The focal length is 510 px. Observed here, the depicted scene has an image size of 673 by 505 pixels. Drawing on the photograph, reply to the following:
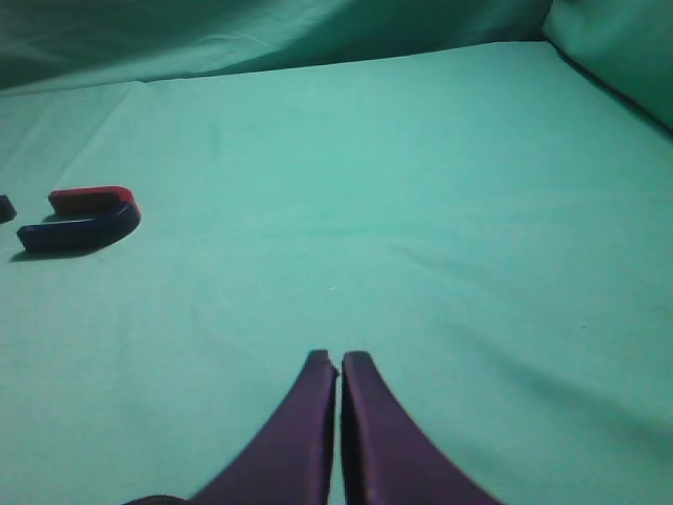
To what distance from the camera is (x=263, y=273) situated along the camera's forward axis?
0.33m

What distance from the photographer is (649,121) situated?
414 mm

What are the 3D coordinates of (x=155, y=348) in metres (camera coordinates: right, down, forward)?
(-0.104, 0.066, 0.295)

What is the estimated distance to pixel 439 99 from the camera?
48.9cm

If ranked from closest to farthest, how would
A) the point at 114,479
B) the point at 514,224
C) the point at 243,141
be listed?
1. the point at 114,479
2. the point at 514,224
3. the point at 243,141

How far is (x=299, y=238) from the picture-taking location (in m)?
0.36

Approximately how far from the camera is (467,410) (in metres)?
0.24

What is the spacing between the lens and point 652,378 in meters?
0.24

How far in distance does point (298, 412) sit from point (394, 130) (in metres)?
0.39

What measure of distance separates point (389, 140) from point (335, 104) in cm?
9.4

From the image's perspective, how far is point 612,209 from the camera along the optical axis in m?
0.34

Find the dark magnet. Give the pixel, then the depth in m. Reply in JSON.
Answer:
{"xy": [82, 223], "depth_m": 0.371}

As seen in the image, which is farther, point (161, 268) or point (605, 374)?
point (161, 268)

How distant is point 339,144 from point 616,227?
0.23 m

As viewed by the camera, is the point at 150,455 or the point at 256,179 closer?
the point at 150,455

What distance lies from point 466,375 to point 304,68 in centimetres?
43.4

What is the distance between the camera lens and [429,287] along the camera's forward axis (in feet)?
1.00

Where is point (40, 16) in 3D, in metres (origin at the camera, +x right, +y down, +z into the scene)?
(-0.346, -0.251, 0.602)
